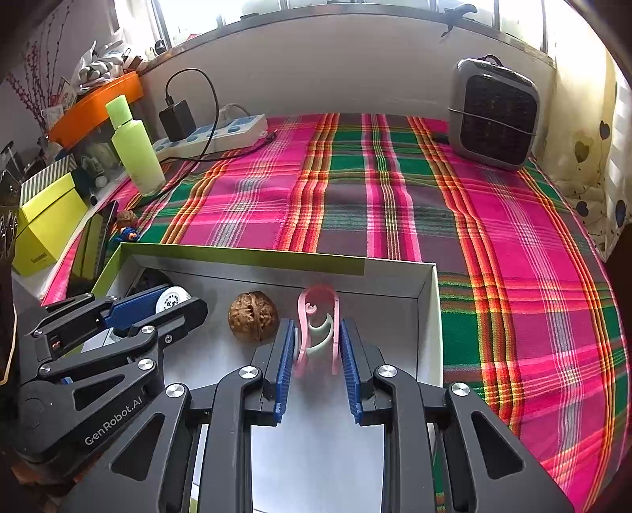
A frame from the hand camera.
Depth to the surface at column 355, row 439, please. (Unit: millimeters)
99 mm
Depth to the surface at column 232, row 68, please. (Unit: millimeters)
359 mm
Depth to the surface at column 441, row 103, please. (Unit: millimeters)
353 mm
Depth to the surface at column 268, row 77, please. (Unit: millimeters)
374 mm
